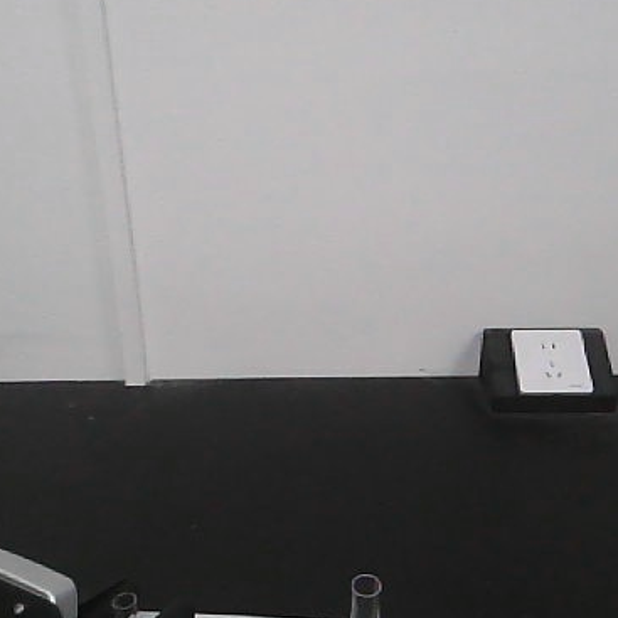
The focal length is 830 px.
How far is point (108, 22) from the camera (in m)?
0.874
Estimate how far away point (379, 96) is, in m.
0.908
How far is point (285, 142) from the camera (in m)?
0.930
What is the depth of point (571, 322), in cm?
102.4
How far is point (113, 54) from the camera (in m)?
0.885
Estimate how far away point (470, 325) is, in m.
1.027
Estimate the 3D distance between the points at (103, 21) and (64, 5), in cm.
4.3
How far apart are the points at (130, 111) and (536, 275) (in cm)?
50.7
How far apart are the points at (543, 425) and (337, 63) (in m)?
0.472
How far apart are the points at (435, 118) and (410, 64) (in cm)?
6.5
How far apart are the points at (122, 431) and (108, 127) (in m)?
0.339
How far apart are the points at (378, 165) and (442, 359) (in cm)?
26.3
